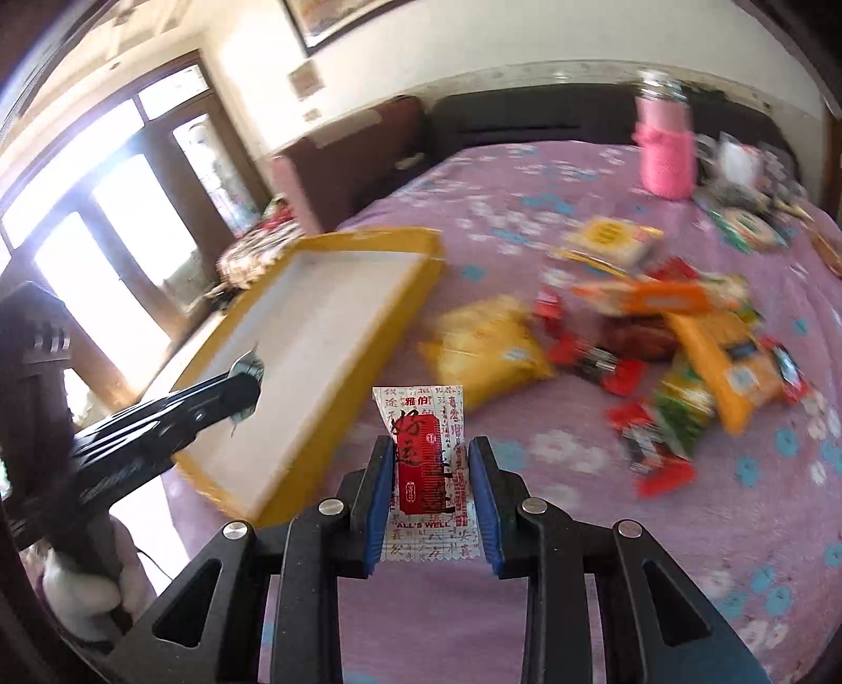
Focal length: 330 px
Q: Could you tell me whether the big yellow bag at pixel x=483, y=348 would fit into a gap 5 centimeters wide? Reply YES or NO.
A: NO
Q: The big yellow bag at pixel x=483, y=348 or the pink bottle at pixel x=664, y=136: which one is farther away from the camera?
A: The pink bottle sits farther back.
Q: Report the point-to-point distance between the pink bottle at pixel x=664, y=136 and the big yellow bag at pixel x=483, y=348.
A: About 38.0 centimeters, straight-line.
